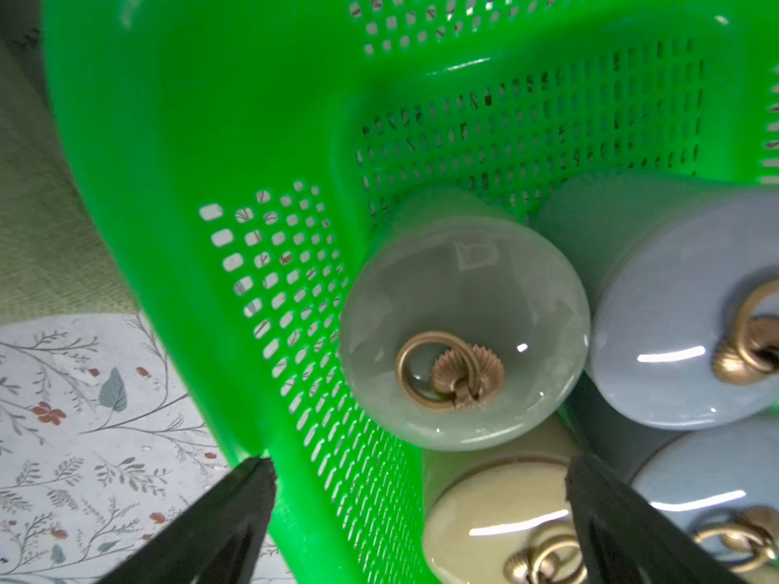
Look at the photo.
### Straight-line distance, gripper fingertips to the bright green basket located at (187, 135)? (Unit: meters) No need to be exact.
I'd put it at 0.11 m.

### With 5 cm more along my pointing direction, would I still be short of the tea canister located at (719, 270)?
no

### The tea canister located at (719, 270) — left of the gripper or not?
no

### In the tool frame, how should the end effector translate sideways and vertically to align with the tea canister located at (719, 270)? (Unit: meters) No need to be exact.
It's 0.08 m right and 0.05 m up in the gripper's frame.

